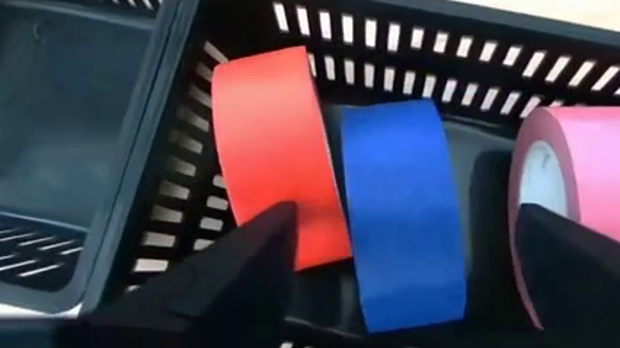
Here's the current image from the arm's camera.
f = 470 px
Input: How far do I shift left or right to line up with the orange roll at (271,140)? Use centimetres. Just the number. Positive means right.
Output: -3.3
Input: Determine how far the end effector tips are from the blue tape roll at (406,230). Use centimetres. Just the number.
Output: 0.2
